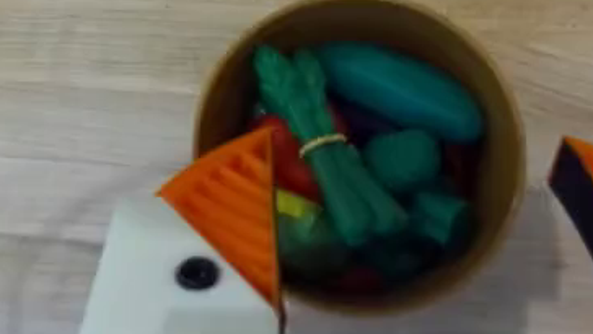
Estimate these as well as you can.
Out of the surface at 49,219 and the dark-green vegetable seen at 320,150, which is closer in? The dark-green vegetable seen at 320,150 is the nearer one.
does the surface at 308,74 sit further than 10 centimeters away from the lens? yes
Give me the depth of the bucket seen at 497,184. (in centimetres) 26.5 centimeters from the camera.
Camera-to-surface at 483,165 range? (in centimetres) The camera is 28.2 centimeters from the surface at 483,165.
